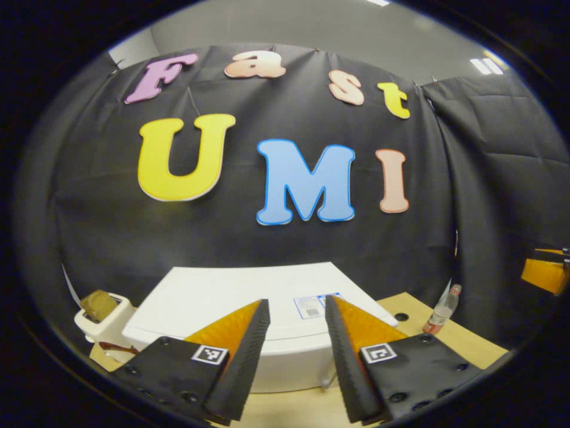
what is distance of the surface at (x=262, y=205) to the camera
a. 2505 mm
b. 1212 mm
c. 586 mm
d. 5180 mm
c. 586 mm
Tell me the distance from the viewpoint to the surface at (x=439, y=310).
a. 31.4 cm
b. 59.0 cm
a. 31.4 cm
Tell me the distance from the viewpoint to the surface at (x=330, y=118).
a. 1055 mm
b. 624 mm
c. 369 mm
b. 624 mm
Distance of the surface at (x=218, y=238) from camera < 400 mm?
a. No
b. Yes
a. No
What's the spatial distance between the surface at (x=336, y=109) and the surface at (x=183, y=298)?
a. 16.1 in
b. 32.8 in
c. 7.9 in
b. 32.8 in
